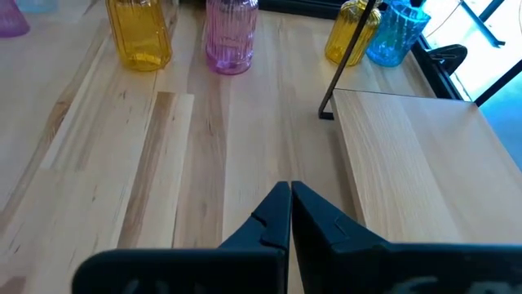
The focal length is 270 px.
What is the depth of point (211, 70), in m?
0.362
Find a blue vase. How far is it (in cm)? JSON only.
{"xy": [404, 20], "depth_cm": 37.8}
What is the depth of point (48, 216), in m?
0.227
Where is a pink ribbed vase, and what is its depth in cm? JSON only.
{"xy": [231, 13], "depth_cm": 30.3}
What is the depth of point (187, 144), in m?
0.291
